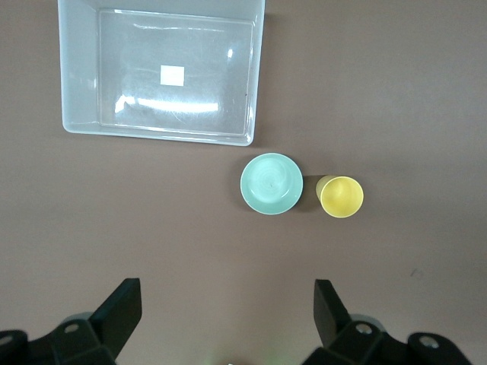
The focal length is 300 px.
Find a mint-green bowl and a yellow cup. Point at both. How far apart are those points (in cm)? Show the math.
Mint-green bowl: pixel (272, 184), depth ≈ 60.5 cm
Yellow cup: pixel (341, 196), depth ≈ 57.6 cm
Difference in the image plane ≈ 13.5 cm
Depth difference = 60.5 - 57.6 = 2.9 cm
Total distance = sqrt(difference in the image plane^2 + depth difference^2) = sqrt(13.5^2 + 2.9^2) = 13.8 cm
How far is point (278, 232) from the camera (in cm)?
62.4
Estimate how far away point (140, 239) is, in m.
0.626
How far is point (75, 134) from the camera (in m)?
0.584
